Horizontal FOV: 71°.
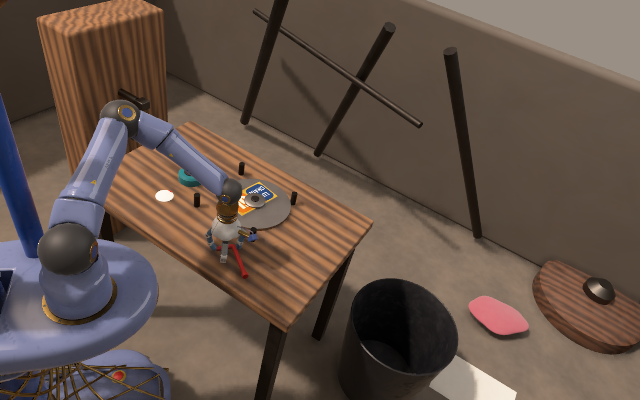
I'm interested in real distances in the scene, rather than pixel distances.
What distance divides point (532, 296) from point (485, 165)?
807 millimetres

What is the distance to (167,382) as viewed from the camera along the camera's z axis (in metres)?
1.604

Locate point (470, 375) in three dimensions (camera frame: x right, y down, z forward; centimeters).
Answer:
(71.8, 83.7, 215.9)

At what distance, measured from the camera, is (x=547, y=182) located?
2.514 metres

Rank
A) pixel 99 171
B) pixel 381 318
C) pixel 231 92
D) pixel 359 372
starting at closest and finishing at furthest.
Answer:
pixel 99 171, pixel 359 372, pixel 381 318, pixel 231 92

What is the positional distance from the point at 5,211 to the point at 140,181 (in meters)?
1.269

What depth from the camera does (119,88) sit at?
193.6 cm

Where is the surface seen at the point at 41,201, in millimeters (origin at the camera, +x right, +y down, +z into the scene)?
(-1511, 8, 2456)

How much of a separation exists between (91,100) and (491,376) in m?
2.187

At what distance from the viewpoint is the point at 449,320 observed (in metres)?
1.865

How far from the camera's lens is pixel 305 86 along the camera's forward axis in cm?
303.8

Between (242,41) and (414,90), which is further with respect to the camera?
(242,41)

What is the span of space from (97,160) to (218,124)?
2.347 meters

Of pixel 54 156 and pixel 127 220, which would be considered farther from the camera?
pixel 54 156

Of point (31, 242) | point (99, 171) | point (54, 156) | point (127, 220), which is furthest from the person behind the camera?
point (54, 156)

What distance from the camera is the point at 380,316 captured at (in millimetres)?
2093

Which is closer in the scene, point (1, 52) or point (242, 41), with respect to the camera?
point (1, 52)

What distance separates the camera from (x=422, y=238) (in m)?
2.815

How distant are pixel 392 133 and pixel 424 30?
660 millimetres

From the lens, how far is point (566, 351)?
238.0 centimetres

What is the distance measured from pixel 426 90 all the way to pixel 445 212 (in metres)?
0.822

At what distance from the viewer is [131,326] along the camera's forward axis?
3.537ft

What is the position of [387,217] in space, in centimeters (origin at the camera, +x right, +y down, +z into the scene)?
(43.2, 11.2, 289.9)
